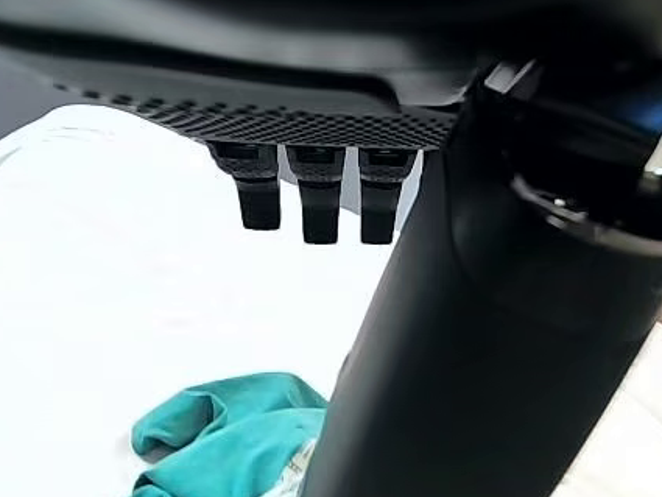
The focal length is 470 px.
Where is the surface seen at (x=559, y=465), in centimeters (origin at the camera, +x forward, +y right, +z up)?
(7.2, 3.6, -3.4)

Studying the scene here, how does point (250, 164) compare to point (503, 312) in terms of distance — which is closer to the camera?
point (503, 312)

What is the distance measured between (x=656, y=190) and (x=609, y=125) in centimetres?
1.3

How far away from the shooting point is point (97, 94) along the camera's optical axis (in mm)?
65

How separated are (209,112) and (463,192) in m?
0.04

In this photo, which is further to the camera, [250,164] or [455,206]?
[250,164]

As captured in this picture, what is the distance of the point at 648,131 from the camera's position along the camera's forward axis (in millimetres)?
59

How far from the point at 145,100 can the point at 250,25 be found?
0.96 inches

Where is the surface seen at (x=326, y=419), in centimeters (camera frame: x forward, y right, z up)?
(9.9, -0.1, -3.5)

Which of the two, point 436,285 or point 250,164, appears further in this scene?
point 250,164

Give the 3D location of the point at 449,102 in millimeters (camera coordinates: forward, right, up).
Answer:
(63, 16, 20)

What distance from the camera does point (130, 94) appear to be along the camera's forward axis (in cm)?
6.5

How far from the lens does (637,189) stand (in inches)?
2.50

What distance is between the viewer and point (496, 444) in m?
0.07

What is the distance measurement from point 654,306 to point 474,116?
0.04 meters

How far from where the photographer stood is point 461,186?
0.208 ft

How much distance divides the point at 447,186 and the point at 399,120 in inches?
0.57

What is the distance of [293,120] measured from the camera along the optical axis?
74mm

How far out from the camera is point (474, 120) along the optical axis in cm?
6.5

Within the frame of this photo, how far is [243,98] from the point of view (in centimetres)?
6.5

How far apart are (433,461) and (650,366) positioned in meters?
0.96
